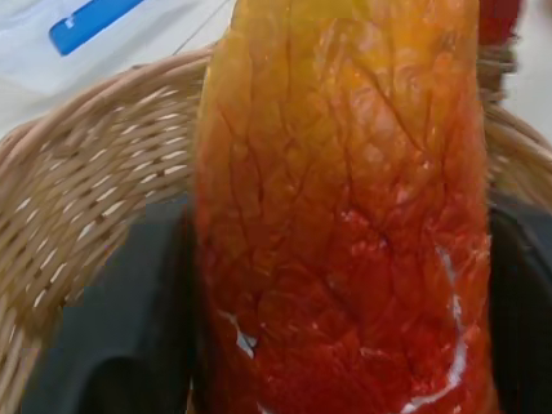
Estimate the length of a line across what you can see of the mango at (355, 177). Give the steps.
Real size ≈ 3.9 cm
Endpoints: (194, 177), (485, 177)
Apparent size = 485 − 194 = 291 px
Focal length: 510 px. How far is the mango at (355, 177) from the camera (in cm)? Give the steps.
Depth = focal length × real size ÷ apparent size = 510 × 3.9 ÷ 291 = 6.8 cm
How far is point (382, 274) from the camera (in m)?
0.06
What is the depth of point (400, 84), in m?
0.06
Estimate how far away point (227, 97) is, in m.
0.07
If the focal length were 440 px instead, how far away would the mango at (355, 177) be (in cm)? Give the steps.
Depth = focal length × real size ÷ apparent size = 440 × 3.9 ÷ 291 = 5.9 cm
